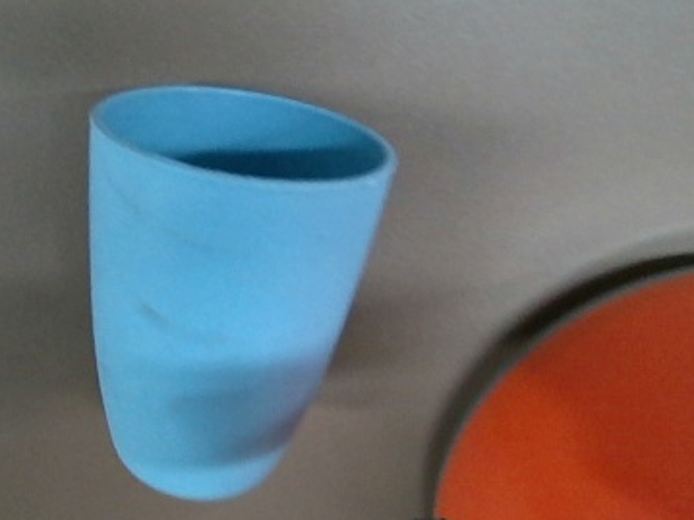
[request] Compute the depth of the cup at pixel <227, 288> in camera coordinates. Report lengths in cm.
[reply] The camera is 18.1 cm from the cup at pixel <227, 288>.
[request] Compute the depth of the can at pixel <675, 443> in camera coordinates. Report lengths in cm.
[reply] The camera is 17.6 cm from the can at pixel <675, 443>.
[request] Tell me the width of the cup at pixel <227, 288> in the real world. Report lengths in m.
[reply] roughly 0.071 m
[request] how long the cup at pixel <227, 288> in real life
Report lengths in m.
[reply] Approximately 0.121 m.
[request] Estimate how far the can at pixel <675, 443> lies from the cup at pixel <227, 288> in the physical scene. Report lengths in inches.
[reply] Straight line: 4.4 in.
